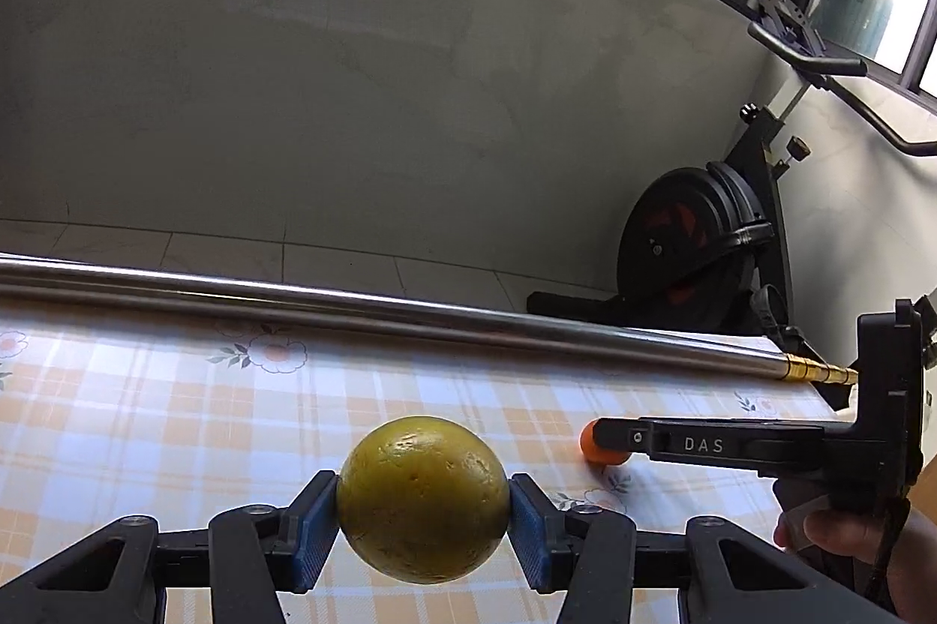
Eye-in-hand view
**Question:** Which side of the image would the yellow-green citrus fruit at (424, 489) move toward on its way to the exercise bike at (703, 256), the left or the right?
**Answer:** right

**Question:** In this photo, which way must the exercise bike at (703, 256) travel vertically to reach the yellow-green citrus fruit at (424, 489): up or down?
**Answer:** down

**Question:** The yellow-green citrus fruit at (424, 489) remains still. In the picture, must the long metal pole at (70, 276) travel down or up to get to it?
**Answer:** down

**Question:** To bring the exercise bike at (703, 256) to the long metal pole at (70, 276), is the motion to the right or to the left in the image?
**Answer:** left

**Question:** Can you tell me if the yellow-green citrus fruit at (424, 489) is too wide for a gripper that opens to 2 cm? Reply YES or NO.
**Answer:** YES

